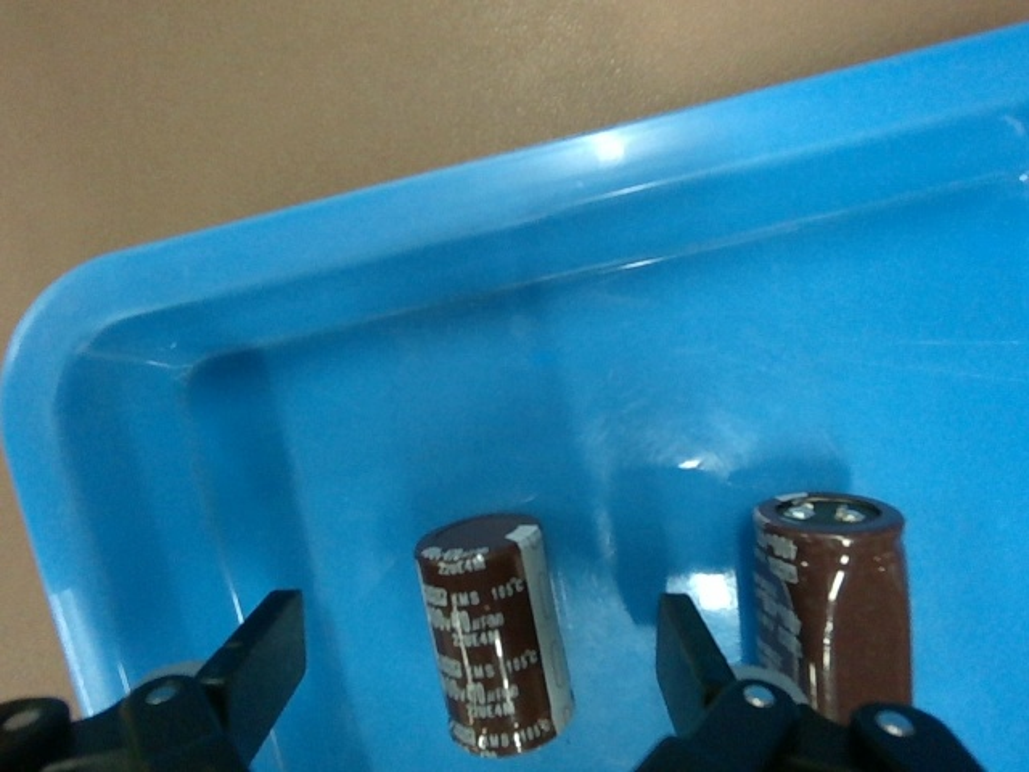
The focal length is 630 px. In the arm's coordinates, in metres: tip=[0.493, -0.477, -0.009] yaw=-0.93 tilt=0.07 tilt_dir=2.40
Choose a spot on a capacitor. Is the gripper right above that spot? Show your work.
Capacitor: pixel (491, 636)
Going straight down, the gripper lands at: (480, 628)
Error right in the picture ≈ 0.007 m
Error up in the picture ≈ 0.015 m
Picture right, in the arm's axes = (cos(yaw), sin(yaw)) = (cos(-0.93), sin(-0.93)) = (0.598, -0.802)
Picture up, in the arm's axes = (-sin(yaw), cos(yaw)) = (0.802, 0.598)
Move = error right * picture right + error up * picture up = 0.007 * (0.598, -0.802) + 0.015 * (0.802, 0.598) = (0.016, 0.003) m
New position = tip + move = (0.493, -0.477) + (0.016, 0.003) = (0.509, -0.474) m
Distance to move = sqrt(0.016^2 + 0.003^2) = 0.016 m
Lined up (within 0.02 m)? 0.016 < 0.02, so yes
